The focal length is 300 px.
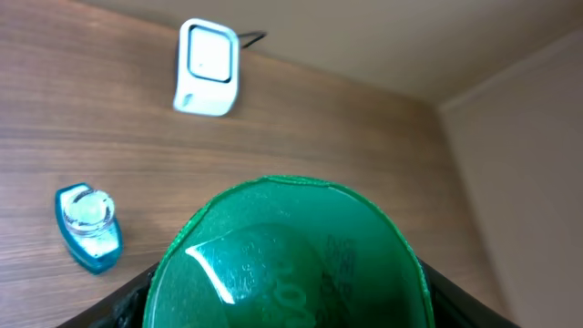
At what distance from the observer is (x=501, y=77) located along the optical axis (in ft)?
2.641

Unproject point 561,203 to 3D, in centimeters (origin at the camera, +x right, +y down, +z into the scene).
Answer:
(62.6, 9.0, 68.0)

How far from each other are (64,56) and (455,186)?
0.896 meters

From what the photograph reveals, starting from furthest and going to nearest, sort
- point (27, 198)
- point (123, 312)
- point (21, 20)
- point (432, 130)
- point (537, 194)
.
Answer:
point (432, 130)
point (537, 194)
point (21, 20)
point (27, 198)
point (123, 312)

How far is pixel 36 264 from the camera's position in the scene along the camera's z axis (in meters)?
0.319

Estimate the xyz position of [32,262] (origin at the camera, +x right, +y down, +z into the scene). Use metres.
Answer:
(-0.283, 0.106, 0.318)

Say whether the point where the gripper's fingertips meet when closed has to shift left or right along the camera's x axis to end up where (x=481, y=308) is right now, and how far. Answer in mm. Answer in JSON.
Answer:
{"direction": "right", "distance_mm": 40}

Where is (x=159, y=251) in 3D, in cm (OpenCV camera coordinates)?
(-17.3, 11.4, 38.5)

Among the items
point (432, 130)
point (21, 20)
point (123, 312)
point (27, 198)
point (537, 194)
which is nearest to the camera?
point (123, 312)

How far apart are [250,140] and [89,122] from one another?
0.238m

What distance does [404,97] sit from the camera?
842 mm

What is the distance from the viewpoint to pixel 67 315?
0.317m

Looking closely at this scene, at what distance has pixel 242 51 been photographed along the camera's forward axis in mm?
590

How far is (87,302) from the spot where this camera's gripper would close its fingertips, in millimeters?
349

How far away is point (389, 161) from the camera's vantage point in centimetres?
70.2

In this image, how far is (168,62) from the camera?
1.627 feet

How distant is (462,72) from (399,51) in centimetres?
24.1

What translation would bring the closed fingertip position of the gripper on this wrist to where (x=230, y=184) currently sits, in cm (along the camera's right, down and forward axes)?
(-9.8, -0.3, 37.5)

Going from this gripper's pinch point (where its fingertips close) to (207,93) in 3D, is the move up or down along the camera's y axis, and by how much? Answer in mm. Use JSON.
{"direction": "up", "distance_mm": 143}

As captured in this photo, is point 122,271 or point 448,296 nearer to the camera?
point 448,296

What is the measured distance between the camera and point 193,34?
43.7 cm

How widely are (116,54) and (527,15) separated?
2.649 ft

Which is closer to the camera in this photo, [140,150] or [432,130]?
[140,150]

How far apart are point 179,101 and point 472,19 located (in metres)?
0.606

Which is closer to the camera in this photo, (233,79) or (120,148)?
(120,148)

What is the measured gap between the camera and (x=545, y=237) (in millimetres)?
697

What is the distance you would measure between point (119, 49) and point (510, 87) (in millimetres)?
922
